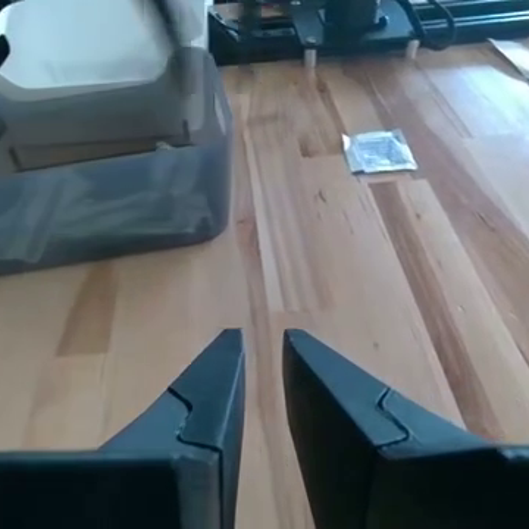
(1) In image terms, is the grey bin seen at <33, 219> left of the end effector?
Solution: Yes
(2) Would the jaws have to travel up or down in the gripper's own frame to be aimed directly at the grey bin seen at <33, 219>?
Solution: down
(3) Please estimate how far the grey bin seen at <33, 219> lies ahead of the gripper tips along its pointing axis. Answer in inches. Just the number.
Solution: 7.5
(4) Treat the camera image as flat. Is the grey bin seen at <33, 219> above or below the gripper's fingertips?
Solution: Above
